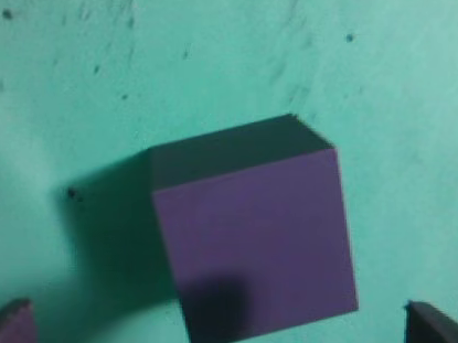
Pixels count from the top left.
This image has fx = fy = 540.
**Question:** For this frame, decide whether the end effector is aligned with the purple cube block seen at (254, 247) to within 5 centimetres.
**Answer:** yes

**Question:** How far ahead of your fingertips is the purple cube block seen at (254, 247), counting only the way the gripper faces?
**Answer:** 1.8 inches

